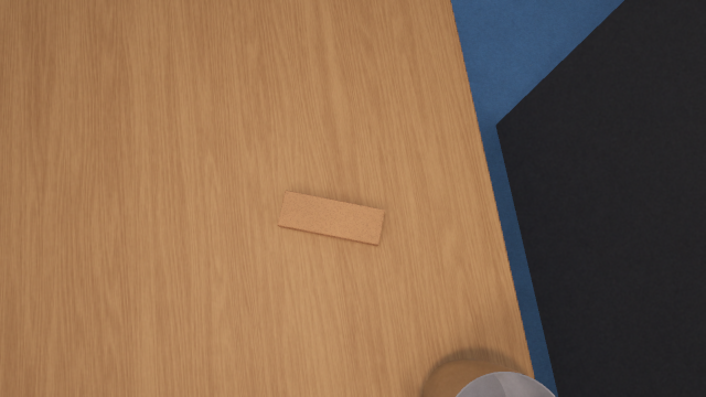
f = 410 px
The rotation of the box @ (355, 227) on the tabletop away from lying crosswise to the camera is 11 degrees.
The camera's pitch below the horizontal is 78 degrees.
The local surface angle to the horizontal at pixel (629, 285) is 90 degrees.
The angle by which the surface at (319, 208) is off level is 0 degrees.
